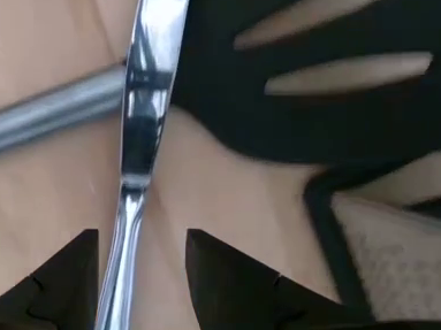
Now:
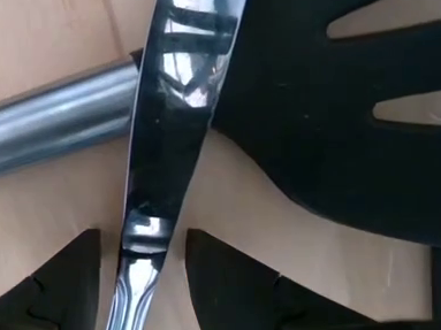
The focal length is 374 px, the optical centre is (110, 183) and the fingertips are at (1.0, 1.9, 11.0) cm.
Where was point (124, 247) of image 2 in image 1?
[122, 183]
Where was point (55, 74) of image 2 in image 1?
[74, 75]
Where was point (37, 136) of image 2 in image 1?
[66, 112]
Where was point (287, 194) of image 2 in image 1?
[228, 145]
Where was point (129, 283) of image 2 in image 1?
[125, 208]
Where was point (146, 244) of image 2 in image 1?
[136, 180]
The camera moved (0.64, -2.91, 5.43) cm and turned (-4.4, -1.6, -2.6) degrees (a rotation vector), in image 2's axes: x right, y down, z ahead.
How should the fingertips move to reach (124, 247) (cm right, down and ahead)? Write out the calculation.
In image 1: (122, 183)
Lens distortion: small
Corrected for the turn = (122, 183) rotated by (4.4, 1.6, 2.6) degrees = (133, 155)
Parallax in y = 155 − 247 = -92 px
Pixels from centre = 155 − 183 = -28 px
Depth = (focal length × move down − pixels from centre × move ahead) ÷ parallax = (374 × (-2.91) − (-28) × 5.43) ÷ (-92) = (-1088.34 − (-152.04)) ÷ (-92) = -936.3 ÷ (-92) = 10.2 cm
Right of the camera = (x − centre x) × depth ÷ focal length = (124 − 110) × 10.2 ÷ 374 = 0.4 cm
Down from the camera = (y − centre y) × depth ÷ focal length = (247 − 183) × 10.2 ÷ 374 = 1.7 cm
Offset = (right, down, depth) − fingertips = (0.4, 1.7, 10.2) − (1.0, 1.9, 11.0) = (-0.6, -0.2, -0.8) cm
Between the fingers? yes
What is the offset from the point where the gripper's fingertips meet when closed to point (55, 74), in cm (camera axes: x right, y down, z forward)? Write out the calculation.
In image 1: (74, 75)
Lens distortion: small
Corrected for the turn = (74, 75) rotated by (4.4, 1.6, 2.6) degrees = (89, 42)
Parallax in x = 89 − 55 = 34 px
Pixels from centre = 89 − 110 = -21 px
Depth = (focal length × move right − pixels from centre × move ahead) ÷ parallax = (374 × 0.64 − (-21) × 5.43) ÷ 34 = (239.36 − (-114.03)) ÷ 34 = 353.39 ÷ 34 = 10.4 cm
Right of the camera = (x − centre x) × depth ÷ focal length = (55 − 110) × 10.4 ÷ 374 = -1.5 cm
Down from the camera = (y − centre y) × depth ÷ focal length = (74 − 183) × 10.4 ÷ 374 = -3.0 cm
Offset = (right, down, depth) − fingertips = (-1.5, -3.0, 10.4) − (1.0, 1.9, 11.0) = (-2.5, -4.9, -0.6) cm
Between the fingers? no
